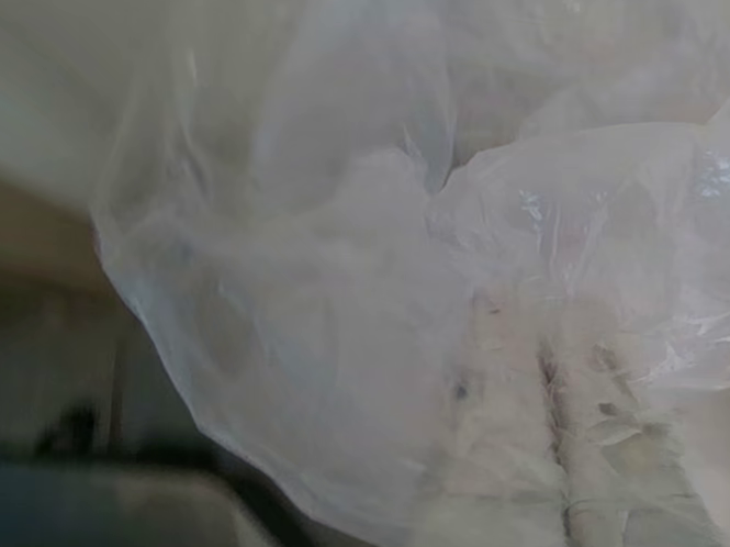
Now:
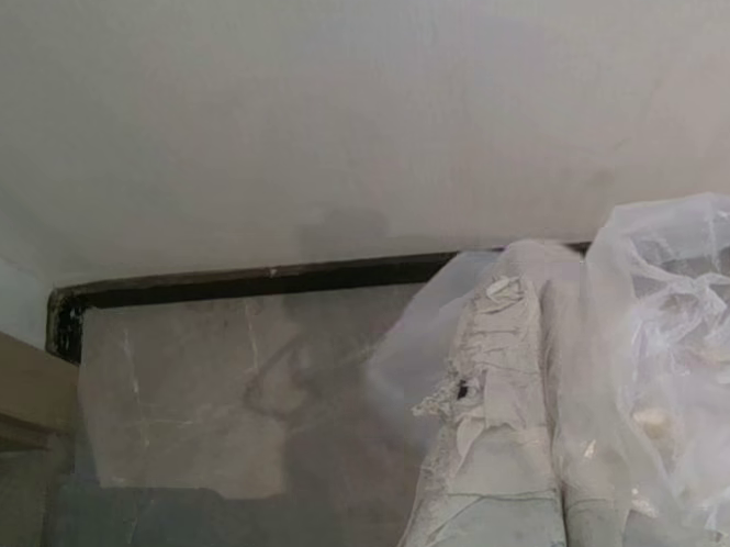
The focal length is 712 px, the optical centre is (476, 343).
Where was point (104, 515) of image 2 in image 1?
[169, 376]
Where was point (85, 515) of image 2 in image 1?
[151, 374]
